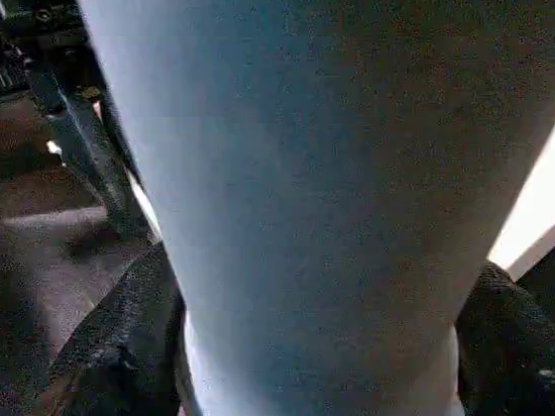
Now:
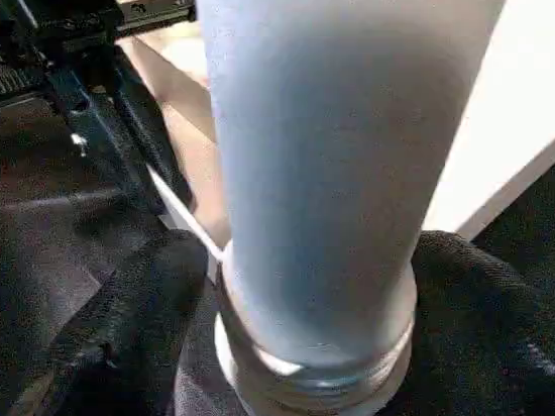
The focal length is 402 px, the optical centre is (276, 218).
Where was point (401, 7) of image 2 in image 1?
out of view
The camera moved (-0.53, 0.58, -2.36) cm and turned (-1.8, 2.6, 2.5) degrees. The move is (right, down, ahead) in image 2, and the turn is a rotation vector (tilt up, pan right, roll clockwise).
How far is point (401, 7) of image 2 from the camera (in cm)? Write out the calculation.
Same point in image 1: out of view, so can't triangulate
Depth by eye ≈ 3.7 cm
